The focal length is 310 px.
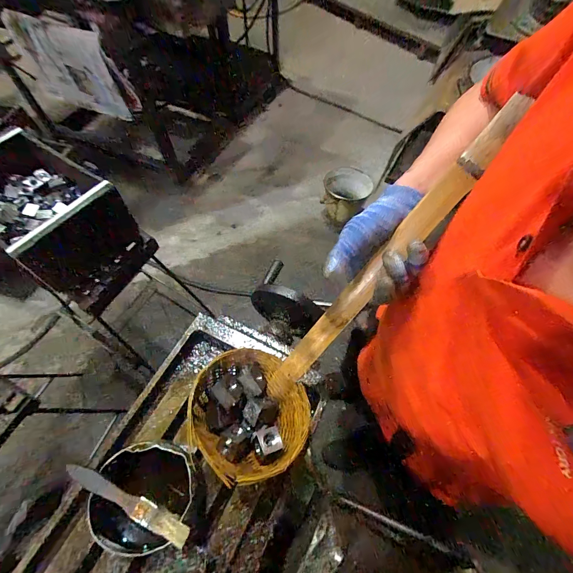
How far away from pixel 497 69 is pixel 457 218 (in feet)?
0.564

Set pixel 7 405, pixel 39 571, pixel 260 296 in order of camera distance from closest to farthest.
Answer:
pixel 39 571
pixel 7 405
pixel 260 296

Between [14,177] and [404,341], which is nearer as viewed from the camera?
[404,341]

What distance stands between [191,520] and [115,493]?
9.3 centimetres

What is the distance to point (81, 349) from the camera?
4.451ft

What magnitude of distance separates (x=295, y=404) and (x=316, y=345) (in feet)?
0.263

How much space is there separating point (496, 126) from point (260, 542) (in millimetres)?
495

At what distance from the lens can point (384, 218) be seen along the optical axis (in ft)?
1.009

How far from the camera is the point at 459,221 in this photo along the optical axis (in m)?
0.291

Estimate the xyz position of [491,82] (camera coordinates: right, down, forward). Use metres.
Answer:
(0.214, -0.212, 0.321)

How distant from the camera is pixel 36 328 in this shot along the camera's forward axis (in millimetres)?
1462

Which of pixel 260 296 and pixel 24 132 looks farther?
pixel 260 296

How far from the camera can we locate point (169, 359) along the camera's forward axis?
460mm

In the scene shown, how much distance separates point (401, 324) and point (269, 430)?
0.201 metres

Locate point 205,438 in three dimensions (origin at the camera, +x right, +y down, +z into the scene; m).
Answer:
(-0.097, 0.181, 0.368)

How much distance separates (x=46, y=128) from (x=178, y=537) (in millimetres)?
1190

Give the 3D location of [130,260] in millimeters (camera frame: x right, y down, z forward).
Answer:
(-417, -69, 826)

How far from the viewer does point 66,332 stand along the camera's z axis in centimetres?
135.9

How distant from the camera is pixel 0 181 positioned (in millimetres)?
723

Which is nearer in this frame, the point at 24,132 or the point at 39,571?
the point at 39,571

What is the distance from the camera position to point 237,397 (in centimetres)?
38.1

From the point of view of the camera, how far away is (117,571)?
0.334 meters

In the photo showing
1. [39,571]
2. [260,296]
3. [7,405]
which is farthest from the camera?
[260,296]
